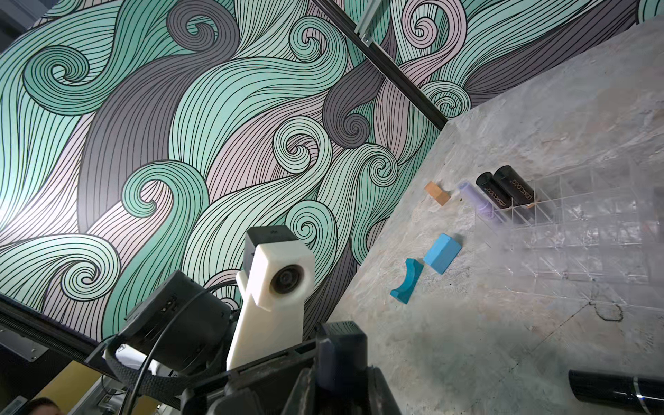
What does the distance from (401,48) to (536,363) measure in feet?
2.437

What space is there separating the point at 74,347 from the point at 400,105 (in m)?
0.992

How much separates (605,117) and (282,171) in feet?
1.962

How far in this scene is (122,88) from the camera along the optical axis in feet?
1.696

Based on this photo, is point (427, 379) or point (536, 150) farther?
point (536, 150)

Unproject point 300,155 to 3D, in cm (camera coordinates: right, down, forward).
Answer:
(-10.5, -13.0, 65.4)

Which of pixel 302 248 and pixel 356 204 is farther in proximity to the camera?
pixel 356 204

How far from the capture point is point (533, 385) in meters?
0.208

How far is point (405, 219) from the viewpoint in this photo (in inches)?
20.96

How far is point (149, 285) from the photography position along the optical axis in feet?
1.798

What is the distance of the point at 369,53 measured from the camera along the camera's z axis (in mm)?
700

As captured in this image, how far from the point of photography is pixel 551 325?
0.220 m

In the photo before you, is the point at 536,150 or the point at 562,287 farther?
the point at 536,150

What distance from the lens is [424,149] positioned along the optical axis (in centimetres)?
77.1

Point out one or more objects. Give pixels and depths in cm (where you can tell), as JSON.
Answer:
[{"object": "loose lipstick", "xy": [618, 391]}, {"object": "pale lavender tube", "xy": [474, 199], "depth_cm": 36.7}]

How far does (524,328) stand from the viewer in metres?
0.236

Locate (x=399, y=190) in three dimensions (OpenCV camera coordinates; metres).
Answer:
(0.199, -0.044, 0.749)

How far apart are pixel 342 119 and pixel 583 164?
53.4cm
